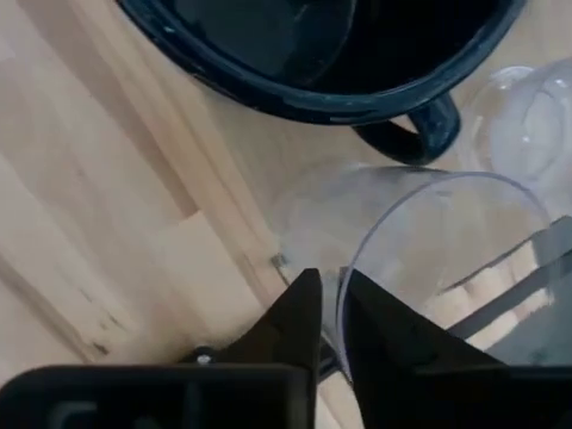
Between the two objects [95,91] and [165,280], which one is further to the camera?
[165,280]

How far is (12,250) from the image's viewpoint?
290mm

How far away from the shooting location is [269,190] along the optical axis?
13.12 inches

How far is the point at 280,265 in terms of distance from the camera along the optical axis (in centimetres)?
35.1

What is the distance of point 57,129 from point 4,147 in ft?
0.119

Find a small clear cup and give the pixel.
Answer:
(443, 238)

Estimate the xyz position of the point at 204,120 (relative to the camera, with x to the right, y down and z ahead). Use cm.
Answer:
(-6.3, -7.3, 30.6)

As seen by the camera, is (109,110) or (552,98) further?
(552,98)

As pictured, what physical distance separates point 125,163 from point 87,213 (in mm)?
48

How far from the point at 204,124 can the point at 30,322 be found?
20.3 centimetres

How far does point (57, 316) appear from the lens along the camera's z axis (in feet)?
1.012

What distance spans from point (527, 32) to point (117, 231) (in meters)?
0.409

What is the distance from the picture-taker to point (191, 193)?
1.036 feet

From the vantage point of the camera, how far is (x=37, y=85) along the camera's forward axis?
0.271 metres

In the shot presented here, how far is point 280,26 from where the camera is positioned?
0.303m

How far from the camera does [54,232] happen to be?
29.5cm

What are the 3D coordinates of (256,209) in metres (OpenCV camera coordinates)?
(-0.024, -0.004, 0.333)

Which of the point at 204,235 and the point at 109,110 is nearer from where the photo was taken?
the point at 109,110
